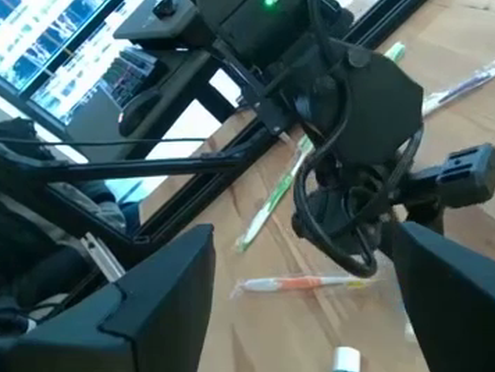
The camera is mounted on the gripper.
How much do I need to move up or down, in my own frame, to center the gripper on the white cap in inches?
Nudge it 9.3 inches down.
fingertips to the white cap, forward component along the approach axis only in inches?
Approximately 8.1 inches.
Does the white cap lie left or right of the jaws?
I'd say right.
